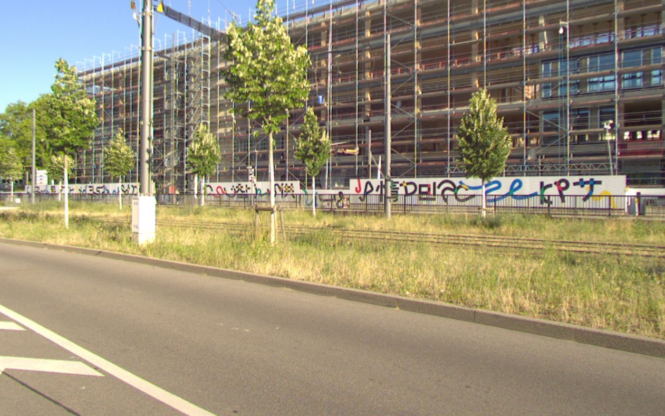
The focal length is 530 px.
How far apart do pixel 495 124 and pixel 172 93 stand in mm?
49248

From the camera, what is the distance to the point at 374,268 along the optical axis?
363 inches

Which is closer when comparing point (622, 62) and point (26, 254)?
point (26, 254)

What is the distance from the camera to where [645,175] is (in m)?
39.2

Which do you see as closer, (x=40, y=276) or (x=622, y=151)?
(x=40, y=276)

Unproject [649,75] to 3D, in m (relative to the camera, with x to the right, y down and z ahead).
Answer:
(22.45, -9.21, 38.87)

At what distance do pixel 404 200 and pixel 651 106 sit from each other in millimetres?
20004

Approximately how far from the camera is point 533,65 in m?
43.9

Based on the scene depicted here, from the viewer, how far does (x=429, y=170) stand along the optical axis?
47.9 m

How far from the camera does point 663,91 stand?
38.6 m

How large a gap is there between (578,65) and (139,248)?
39.0 metres

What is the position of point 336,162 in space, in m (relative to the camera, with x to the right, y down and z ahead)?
(0.36, -4.50, 54.18)

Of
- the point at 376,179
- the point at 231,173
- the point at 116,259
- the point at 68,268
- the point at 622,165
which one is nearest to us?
the point at 68,268

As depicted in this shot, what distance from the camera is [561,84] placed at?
42.7m

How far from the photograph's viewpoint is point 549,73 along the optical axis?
42629 millimetres

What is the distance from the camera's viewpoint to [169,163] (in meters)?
69.8

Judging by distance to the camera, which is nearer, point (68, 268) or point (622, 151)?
point (68, 268)

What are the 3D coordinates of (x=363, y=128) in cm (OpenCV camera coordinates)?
(292, -765, 5165)

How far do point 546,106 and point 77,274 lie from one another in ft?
129

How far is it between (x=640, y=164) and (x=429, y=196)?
16.2 metres

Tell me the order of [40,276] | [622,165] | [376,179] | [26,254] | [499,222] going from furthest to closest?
[376,179]
[622,165]
[499,222]
[26,254]
[40,276]

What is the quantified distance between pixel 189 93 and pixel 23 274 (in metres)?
58.1

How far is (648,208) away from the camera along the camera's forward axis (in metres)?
34.1
